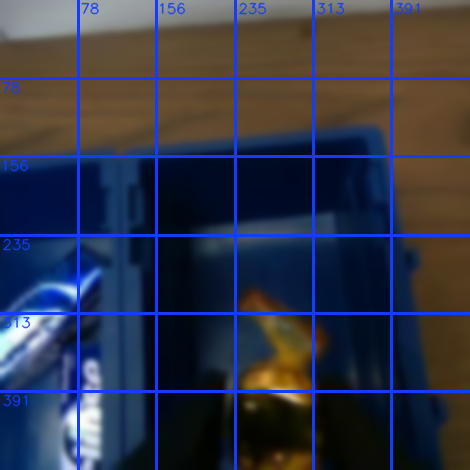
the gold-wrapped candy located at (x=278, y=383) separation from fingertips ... 1.5 cm
